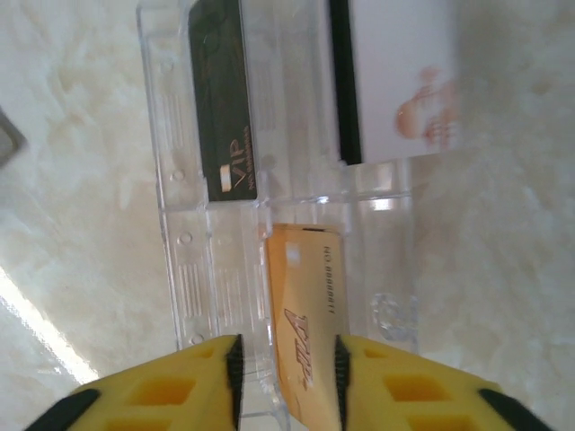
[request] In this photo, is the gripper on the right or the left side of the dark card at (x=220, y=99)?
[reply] Right
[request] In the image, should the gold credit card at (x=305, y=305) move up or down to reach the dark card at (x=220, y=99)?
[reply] Up
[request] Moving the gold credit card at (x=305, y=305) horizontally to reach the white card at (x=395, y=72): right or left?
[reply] Right
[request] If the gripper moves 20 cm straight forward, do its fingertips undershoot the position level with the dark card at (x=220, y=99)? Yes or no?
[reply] No
